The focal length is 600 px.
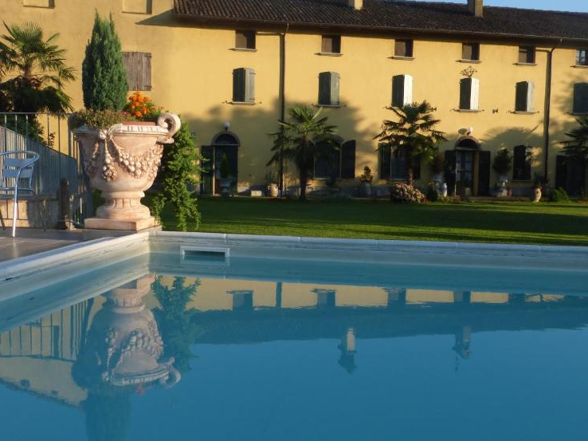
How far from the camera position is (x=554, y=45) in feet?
76.0

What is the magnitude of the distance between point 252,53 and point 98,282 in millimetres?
17292

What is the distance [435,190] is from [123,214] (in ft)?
49.0

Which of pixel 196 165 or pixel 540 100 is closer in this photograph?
pixel 196 165

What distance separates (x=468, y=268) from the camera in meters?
6.52

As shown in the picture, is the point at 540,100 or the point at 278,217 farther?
the point at 540,100

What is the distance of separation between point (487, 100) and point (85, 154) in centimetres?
1917

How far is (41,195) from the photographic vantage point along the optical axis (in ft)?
22.4

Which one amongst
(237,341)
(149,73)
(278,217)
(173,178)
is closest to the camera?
(237,341)

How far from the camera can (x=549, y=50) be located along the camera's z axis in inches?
912

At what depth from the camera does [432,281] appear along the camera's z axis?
6044 millimetres

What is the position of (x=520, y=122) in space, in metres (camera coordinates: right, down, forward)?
(8.90, -3.84, 23.27)

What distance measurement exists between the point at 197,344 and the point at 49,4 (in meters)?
19.9

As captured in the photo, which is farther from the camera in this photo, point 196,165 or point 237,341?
point 196,165

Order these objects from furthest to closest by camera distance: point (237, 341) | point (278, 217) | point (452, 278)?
point (278, 217)
point (452, 278)
point (237, 341)

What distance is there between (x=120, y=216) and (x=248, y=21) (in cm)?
1529

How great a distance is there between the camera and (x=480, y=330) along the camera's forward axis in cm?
425

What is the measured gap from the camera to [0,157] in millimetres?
7820

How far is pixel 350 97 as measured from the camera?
2222cm

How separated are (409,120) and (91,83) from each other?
10.3 metres

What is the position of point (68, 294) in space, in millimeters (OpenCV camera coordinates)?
(-1832, 601, 4923)

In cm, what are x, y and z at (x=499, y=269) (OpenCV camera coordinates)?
(224, 53, 649)

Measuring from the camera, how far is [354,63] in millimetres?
22116
